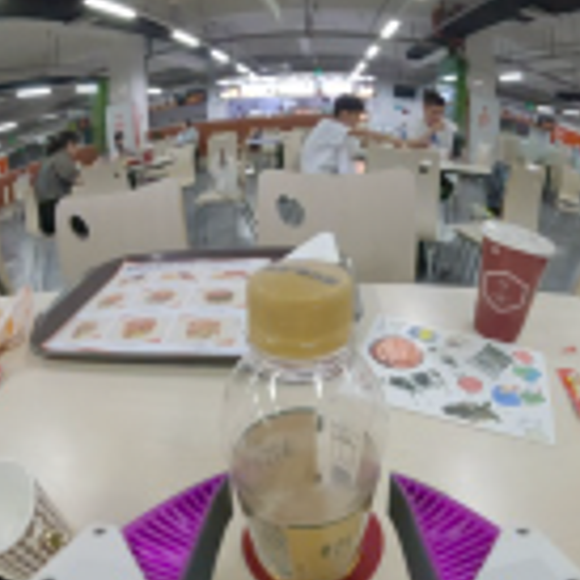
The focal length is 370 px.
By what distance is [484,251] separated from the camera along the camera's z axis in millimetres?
367

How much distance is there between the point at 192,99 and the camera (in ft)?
20.979

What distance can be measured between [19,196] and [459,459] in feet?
21.675

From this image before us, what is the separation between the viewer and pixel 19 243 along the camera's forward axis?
3.612 meters

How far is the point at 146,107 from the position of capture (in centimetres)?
607.9

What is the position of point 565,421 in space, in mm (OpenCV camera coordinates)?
(260, 115, 261)

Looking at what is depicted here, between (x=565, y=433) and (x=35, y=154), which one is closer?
(x=565, y=433)

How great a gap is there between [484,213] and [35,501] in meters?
2.544

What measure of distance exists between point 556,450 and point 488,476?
7.9 centimetres

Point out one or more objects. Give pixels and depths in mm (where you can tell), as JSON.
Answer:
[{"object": "cup", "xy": [514, 285], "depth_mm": 347}, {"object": "glass", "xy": [302, 311]}]

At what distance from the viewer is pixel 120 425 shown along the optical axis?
29.2 cm

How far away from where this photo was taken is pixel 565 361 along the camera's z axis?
341mm

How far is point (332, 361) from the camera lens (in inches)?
3.74

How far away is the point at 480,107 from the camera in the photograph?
17.082 ft

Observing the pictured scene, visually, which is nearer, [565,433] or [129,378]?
[565,433]

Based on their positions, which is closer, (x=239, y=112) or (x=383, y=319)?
(x=383, y=319)

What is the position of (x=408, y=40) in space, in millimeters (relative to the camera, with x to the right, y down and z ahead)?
(2138, -4994, 5664)

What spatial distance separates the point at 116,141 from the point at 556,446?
7314mm
